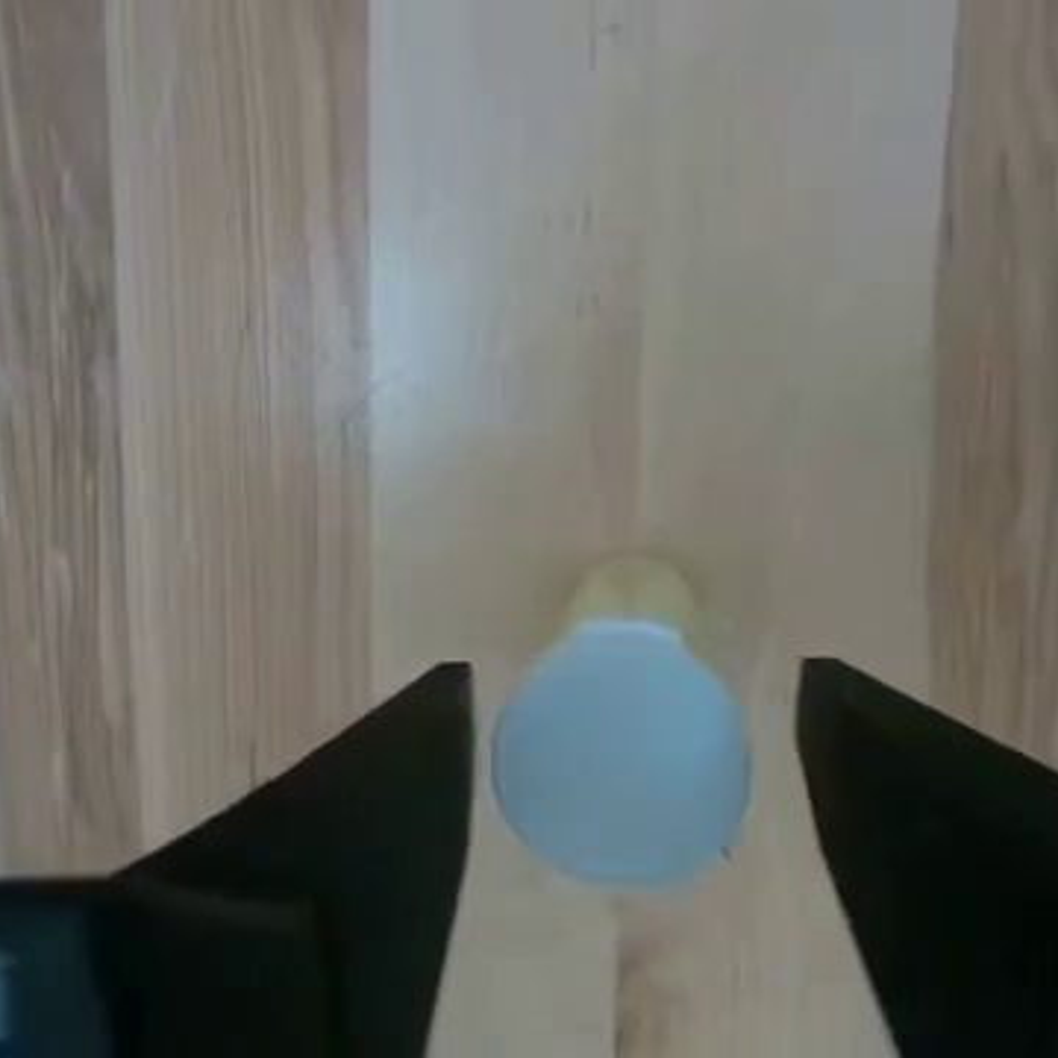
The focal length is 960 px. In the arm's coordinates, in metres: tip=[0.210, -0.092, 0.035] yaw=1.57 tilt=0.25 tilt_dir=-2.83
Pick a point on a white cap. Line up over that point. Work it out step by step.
White cap: at (624, 756)
Spot straight below the gripper: (648, 706)
Error right in the picture ≈ -0.003 m
Error up in the picture ≈ -0.002 m
Picture right, in the arm's axes = (cos(yaw), sin(yaw)) = (cos(1.57), sin(1.57)) = (0.001, 1.000)
Picture up, in the arm's axes = (-sin(yaw), cos(yaw)) = (-1.000, 0.001)
Move = error right * picture right + error up * picture up = -0.003 * (0.001, 1.000) + (-0.002) * (-1.000, 0.001) = (0.002, -0.003) m
Target = tip + move = (0.210, -0.092) + (0.002, -0.003) = (0.212, -0.095) m
Distance to move = sqrt(0.002^2 + (-0.003)^2) = 0.004 m
Lined up before moving (within 0.02 m)? 0.004 < 0.02, so yes
